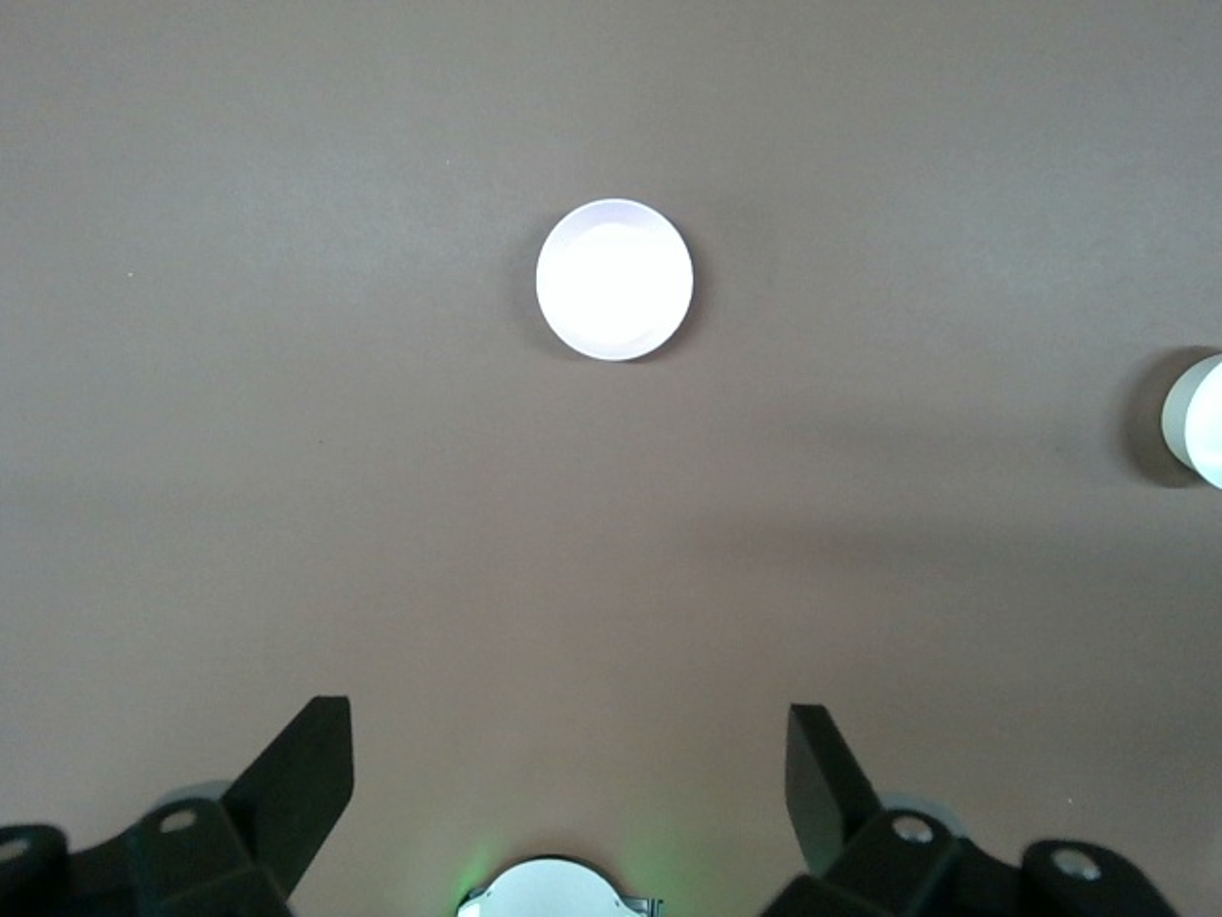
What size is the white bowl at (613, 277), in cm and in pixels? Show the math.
Real span ≈ 12.3 cm
Edges: (614, 199), (614, 360)
Apparent span = 360 - 199 = 161 px
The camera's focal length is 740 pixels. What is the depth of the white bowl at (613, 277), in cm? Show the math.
Depth = focal length · real span / apparent span = 740 · 12.3 / 161 = 56.5 cm
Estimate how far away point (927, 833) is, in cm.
10.3
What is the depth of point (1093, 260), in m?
0.589
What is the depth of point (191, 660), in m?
0.691
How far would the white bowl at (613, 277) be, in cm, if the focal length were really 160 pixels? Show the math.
Depth = focal length · real span / apparent span = 160 · 12.3 / 161 = 12.2 cm
